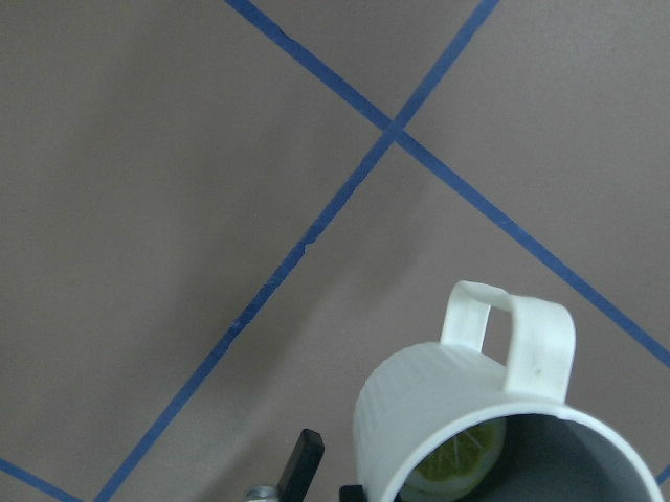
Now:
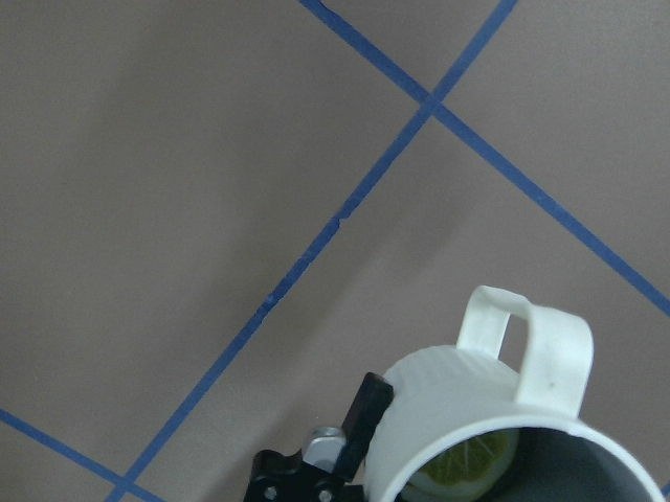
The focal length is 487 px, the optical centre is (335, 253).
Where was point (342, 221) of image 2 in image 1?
[308, 246]
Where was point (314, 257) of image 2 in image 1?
[280, 282]
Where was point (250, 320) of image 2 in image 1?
[217, 345]
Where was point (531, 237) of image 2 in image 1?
[495, 261]
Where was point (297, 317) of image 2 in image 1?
[264, 342]
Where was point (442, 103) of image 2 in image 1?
[404, 129]
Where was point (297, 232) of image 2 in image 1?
[263, 258]
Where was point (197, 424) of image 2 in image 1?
[165, 450]
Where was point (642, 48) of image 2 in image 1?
[599, 75]
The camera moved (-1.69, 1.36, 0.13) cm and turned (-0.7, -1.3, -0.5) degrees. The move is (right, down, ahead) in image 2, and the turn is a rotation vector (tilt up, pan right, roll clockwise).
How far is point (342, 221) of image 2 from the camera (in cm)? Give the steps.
Same point in image 1: (308, 246)
Lens distortion: small
With the camera's turn undone = (308, 246) rotated by (0.7, 1.3, 0.5) degrees = (319, 240)
Disparity in x = 319 − 342 = -23 px
Pixels from centre = 319 − 335 = -16 px
Depth = (focal length × move right − pixels from centre × move ahead) / disparity = (487 × (-1.69) − (-16) × 0.13) / (-23) = (-823.03 − (-2.08)) / (-23) = -820.95 / (-23) = 35.7 cm
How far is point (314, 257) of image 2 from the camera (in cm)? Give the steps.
Same point in image 1: (280, 282)
Lens distortion: small
With the camera's turn undone = (280, 282) rotated by (0.7, 1.3, 0.5) degrees = (291, 276)
Disparity in x = 291 − 314 = -23 px
Pixels from centre = 291 − 335 = -44 px
Depth = (focal length × move right − pixels from centre × move ahead) / disparity = (487 × (-1.69) − (-44) × 0.13) / (-23) = (-823.03 − (-5.72)) / (-23) = -817.31 / (-23) = 35.5 cm
